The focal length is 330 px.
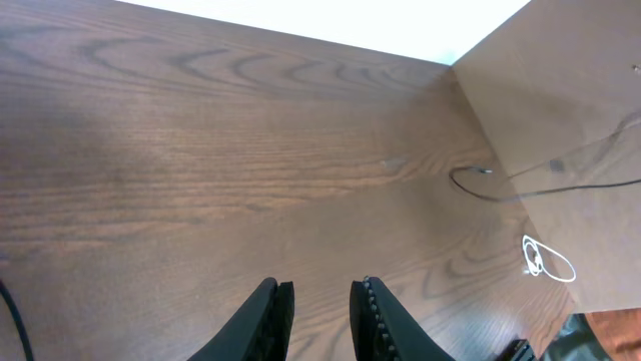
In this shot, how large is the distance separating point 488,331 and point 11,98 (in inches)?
32.10

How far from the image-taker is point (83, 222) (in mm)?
336

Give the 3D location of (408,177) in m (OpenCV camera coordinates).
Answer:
(0.180, -0.006, 0.688)

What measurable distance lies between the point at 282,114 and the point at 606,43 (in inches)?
31.70

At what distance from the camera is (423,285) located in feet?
1.914

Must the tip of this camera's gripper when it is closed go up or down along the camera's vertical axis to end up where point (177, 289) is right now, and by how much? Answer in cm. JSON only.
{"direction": "down", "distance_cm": 8.7}

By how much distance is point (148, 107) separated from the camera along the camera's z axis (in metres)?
0.426

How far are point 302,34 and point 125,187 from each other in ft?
1.558

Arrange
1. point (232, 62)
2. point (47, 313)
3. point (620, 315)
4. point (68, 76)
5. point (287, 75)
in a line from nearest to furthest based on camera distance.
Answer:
point (47, 313) < point (68, 76) < point (232, 62) < point (287, 75) < point (620, 315)

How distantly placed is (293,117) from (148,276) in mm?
337

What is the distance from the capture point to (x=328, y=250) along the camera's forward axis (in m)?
0.497

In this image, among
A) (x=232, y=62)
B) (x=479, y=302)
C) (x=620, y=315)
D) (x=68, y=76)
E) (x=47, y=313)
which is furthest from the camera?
(x=620, y=315)

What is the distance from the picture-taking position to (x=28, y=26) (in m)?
0.383

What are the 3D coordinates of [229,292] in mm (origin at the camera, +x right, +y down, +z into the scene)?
(-112, 134, 391)

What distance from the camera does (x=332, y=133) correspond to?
60.8 centimetres

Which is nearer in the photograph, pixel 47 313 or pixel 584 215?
pixel 47 313

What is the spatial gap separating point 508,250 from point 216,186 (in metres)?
0.727

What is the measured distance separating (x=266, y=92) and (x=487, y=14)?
689 millimetres

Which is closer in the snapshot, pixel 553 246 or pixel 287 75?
pixel 287 75

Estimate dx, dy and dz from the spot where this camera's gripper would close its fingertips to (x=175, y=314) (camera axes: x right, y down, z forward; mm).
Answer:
(-158, 111, 255)

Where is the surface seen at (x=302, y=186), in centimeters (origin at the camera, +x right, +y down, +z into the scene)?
(-3.2, 0.8, 51.9)

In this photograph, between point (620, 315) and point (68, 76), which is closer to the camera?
point (68, 76)

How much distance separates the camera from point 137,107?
418mm

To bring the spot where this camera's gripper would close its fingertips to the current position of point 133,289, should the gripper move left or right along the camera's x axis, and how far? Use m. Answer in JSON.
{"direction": "left", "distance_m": 0.197}

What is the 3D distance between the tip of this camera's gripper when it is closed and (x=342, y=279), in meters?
0.413

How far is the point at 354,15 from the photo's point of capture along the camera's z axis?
684 millimetres

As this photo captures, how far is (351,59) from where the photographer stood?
0.749 m
